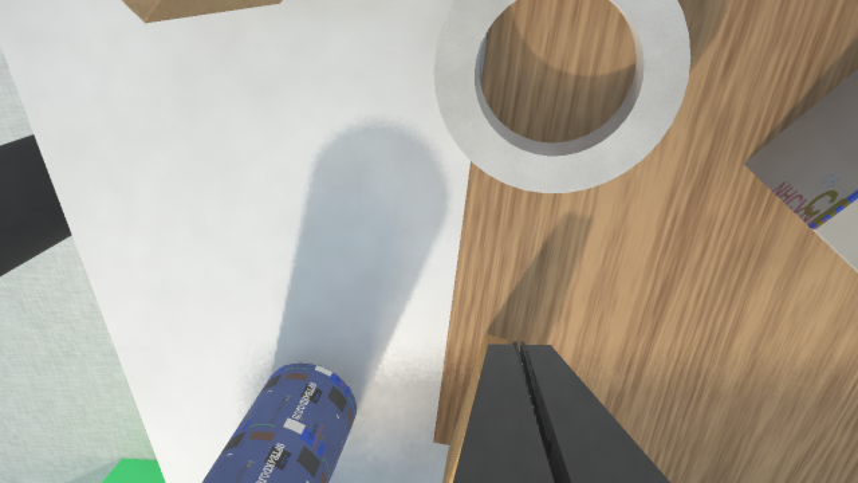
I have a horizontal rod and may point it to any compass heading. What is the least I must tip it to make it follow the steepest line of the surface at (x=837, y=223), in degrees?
1 deg
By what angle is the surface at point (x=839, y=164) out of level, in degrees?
90 deg
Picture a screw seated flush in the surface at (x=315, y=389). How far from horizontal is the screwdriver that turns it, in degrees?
0 deg
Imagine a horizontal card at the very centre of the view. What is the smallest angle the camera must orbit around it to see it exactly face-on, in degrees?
27 deg
